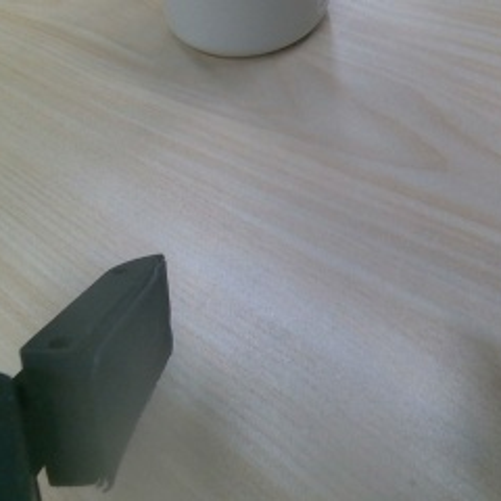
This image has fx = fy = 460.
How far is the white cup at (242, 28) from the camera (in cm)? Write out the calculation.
Real size ≈ 5.6 cm
Edges: (172, 28), (312, 28)
Apparent size = 312 − 172 = 140 px
Depth = focal length × real size ÷ apparent size = 460 × 5.6 ÷ 140 = 18.4 cm
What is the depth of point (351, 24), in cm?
19.0
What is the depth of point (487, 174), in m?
0.144
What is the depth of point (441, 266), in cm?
12.8
